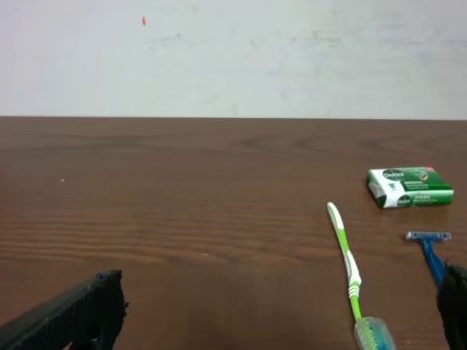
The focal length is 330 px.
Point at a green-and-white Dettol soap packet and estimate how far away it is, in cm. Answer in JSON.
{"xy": [411, 186], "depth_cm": 38.5}
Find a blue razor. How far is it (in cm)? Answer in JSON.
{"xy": [427, 238], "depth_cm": 33.9}
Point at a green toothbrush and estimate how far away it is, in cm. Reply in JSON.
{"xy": [368, 329], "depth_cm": 24.8}
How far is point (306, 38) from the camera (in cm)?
54.1
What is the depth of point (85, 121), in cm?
59.6
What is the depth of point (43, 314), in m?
0.068
